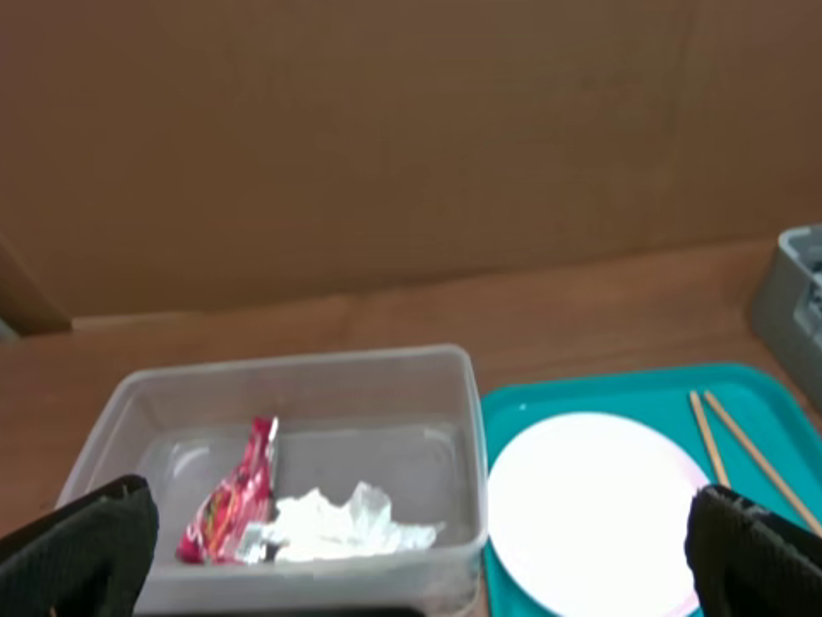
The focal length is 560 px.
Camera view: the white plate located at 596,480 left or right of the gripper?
right

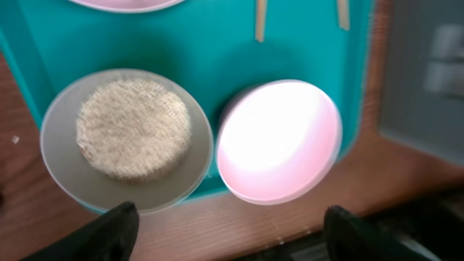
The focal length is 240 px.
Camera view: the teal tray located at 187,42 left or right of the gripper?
left

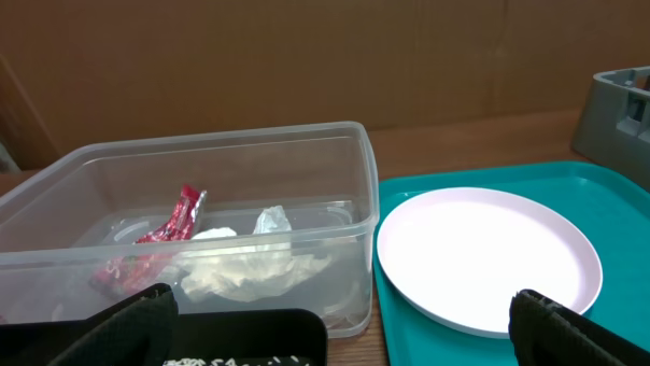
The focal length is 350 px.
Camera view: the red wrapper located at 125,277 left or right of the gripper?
left

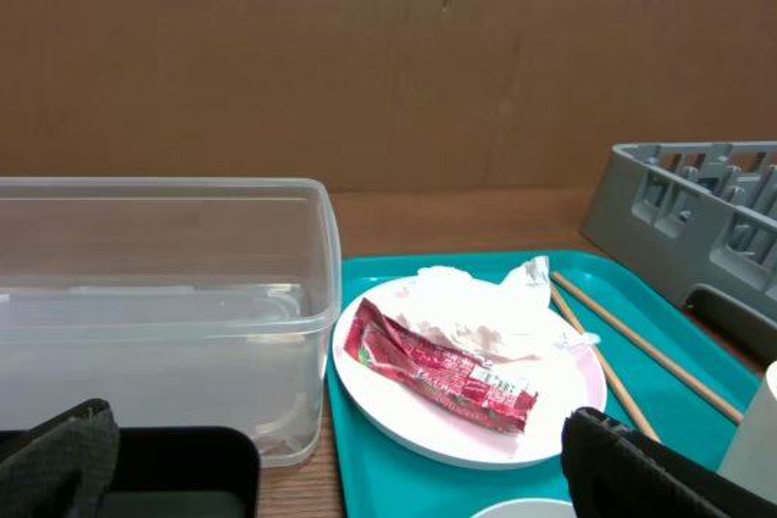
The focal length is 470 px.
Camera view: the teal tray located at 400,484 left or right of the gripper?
right

